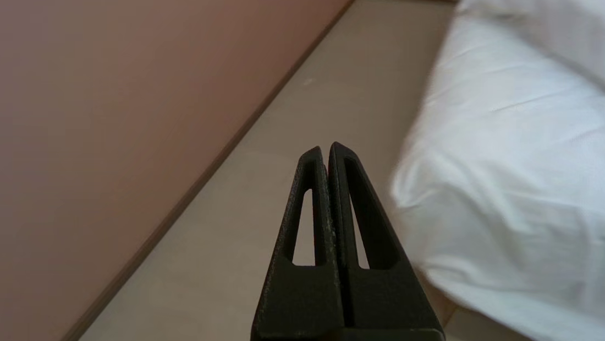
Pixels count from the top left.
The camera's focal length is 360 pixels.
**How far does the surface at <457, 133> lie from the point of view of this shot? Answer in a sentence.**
The surface at <457, 133> appears at a camera distance of 59.0cm.

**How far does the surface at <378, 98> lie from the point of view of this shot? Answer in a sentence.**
The surface at <378, 98> appears at a camera distance of 168.2cm.

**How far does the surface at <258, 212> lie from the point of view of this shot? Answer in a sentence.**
The surface at <258, 212> appears at a camera distance of 121.0cm.

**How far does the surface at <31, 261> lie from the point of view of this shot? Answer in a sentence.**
The surface at <31, 261> appears at a camera distance of 77.0cm.

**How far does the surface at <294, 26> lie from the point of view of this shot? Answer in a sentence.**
The surface at <294, 26> appears at a camera distance of 171.9cm.

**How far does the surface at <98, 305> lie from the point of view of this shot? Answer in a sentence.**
The surface at <98, 305> appears at a camera distance of 96.8cm.

